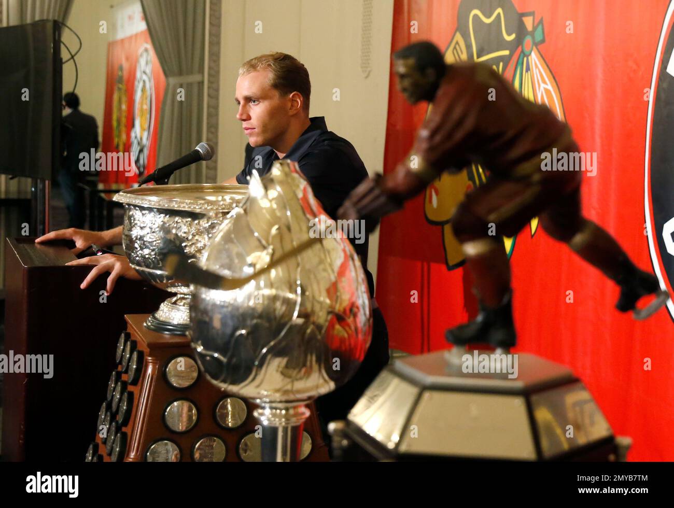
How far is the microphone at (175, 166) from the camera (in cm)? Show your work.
Opposite edges: (140, 186), (210, 145)
True size across the line of sight ≈ 16.9 cm
Size in pixels = sqrt((210 - 140)^2 + (186 - 145)^2) = 81 px
Focal length ≈ 720 px
Depth = focal length * true size / size in pixels = 720 * 16.9 / 81 = 150.2 cm
